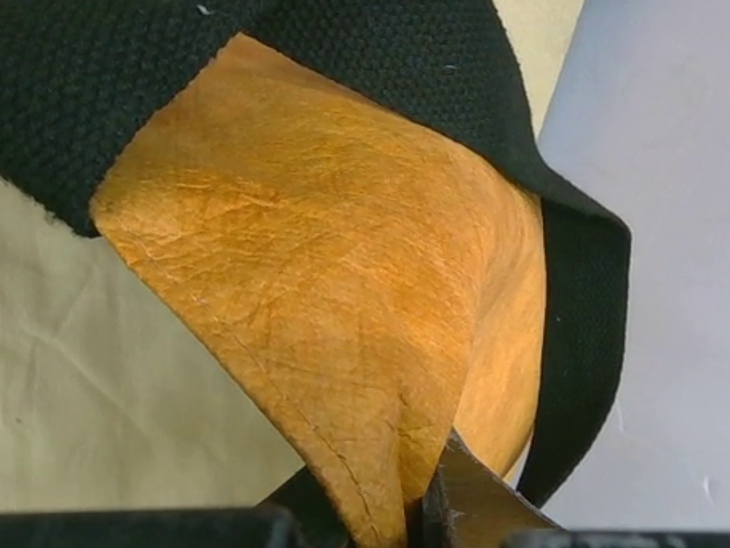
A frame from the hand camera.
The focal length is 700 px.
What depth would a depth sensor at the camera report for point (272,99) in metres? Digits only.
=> 0.12
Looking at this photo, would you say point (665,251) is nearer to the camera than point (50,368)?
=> No.
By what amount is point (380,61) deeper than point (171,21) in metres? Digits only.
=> 0.03
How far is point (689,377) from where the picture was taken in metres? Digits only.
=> 0.38
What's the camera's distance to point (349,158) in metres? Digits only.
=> 0.12
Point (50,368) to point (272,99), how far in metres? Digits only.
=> 0.28
